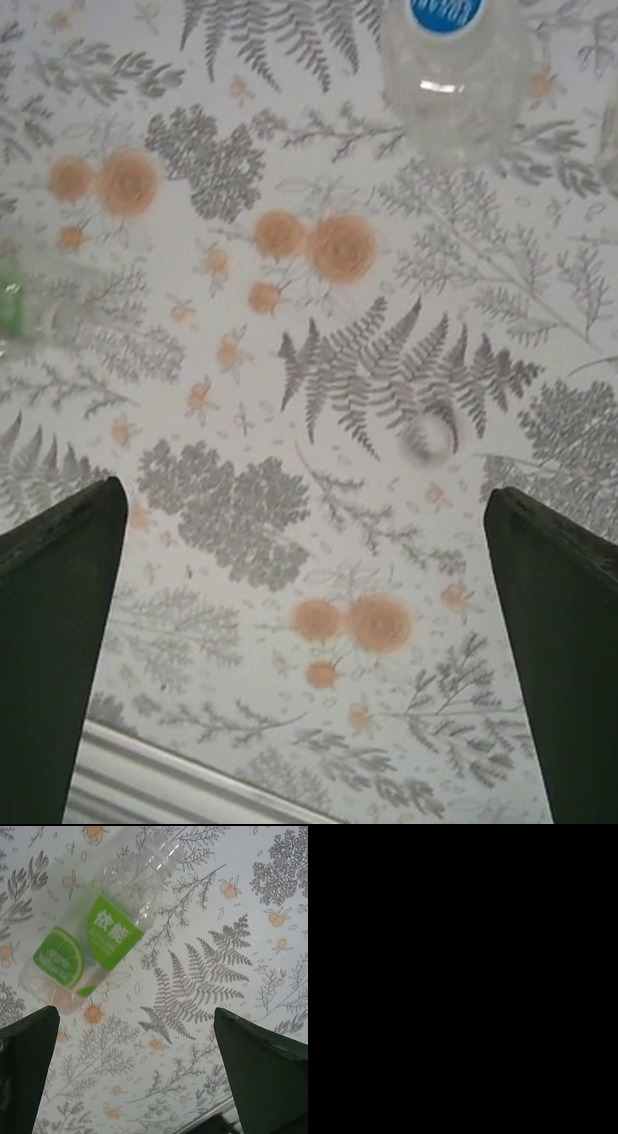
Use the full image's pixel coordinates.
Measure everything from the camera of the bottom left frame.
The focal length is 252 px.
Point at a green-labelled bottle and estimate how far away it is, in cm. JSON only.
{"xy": [91, 941], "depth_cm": 18.6}
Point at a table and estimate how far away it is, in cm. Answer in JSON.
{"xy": [289, 922], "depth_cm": 25.1}
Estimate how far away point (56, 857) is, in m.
0.215
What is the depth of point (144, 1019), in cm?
27.8
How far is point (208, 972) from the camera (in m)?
0.264
